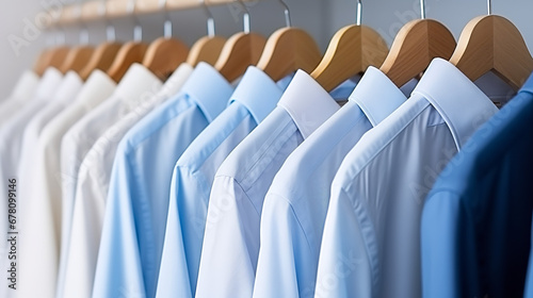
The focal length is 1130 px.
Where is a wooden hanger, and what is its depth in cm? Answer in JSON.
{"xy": [289, 53], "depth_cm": 191.7}
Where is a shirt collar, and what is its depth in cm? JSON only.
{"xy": [455, 99], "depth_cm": 157.5}
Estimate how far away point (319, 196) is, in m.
1.599
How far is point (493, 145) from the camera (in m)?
1.408
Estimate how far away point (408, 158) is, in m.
1.582
